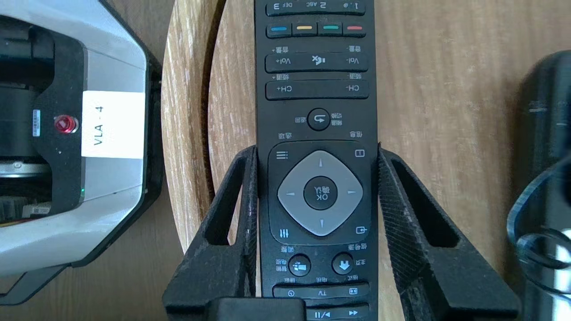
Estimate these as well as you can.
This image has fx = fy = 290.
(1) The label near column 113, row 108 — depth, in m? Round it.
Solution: 0.45 metres.
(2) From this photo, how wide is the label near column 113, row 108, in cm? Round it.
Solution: 10 centimetres.
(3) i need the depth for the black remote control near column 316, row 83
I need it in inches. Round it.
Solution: 5 inches.
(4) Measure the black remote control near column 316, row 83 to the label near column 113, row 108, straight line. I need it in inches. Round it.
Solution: 17 inches.
